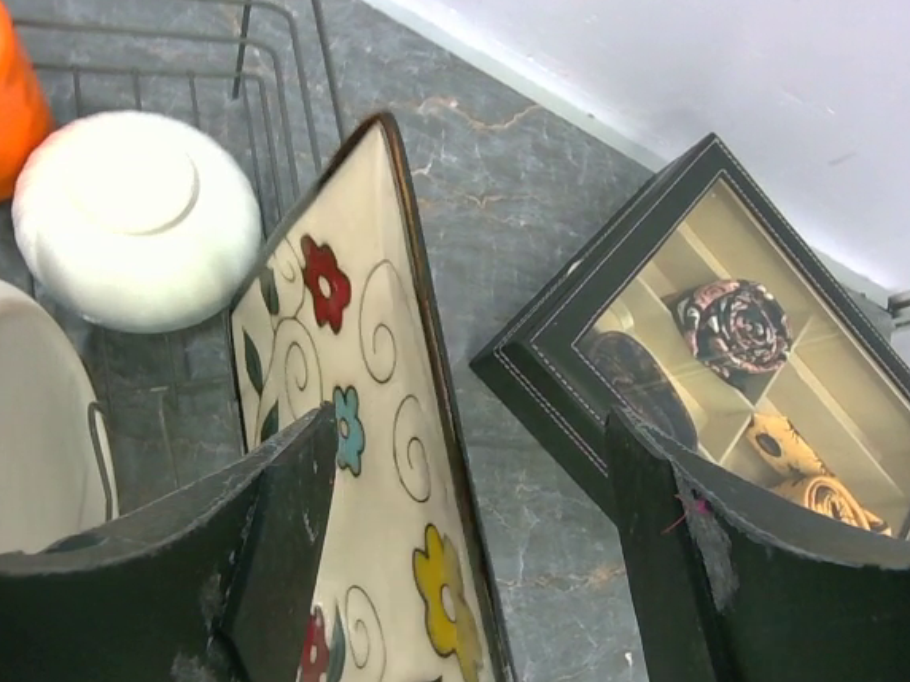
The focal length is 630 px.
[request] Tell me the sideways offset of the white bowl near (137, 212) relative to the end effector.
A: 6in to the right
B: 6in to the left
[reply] B
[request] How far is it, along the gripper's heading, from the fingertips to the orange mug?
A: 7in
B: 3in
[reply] A
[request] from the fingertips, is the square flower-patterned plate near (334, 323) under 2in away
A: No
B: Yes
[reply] A
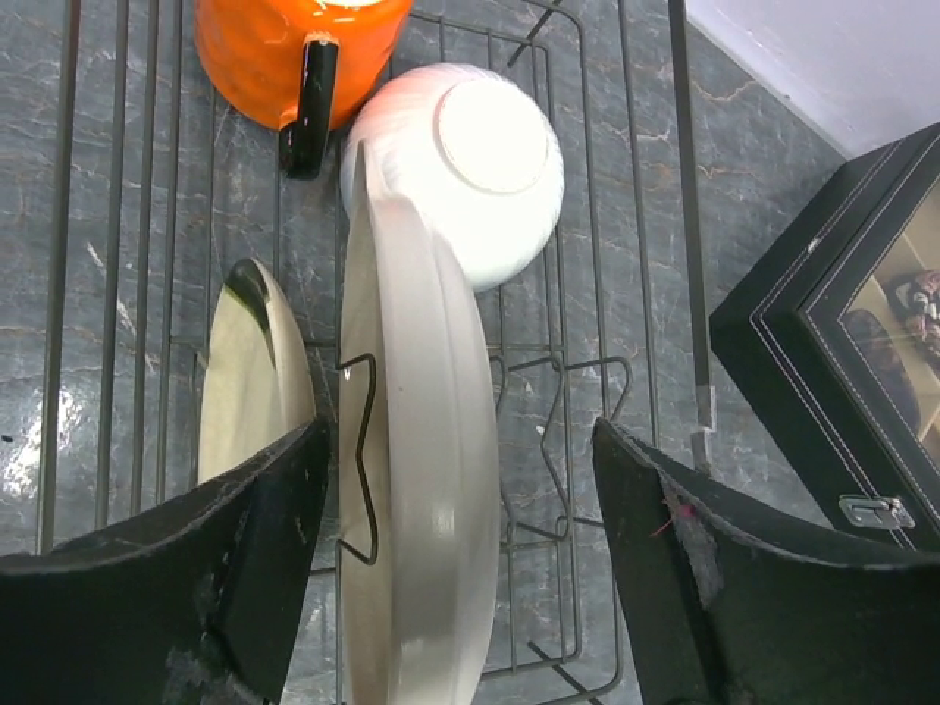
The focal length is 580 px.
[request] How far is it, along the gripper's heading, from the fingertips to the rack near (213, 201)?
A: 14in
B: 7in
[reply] B
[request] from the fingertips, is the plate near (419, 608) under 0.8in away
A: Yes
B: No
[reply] B
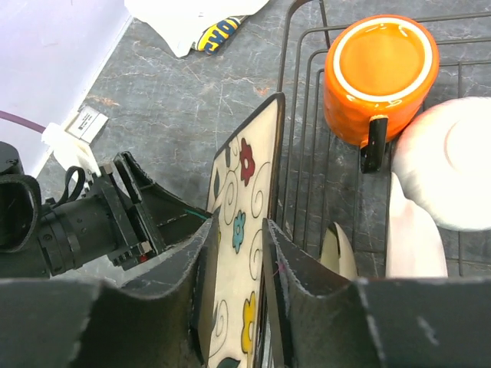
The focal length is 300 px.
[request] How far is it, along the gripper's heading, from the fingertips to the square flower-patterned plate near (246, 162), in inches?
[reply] 4in.
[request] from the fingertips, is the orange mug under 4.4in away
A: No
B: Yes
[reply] A
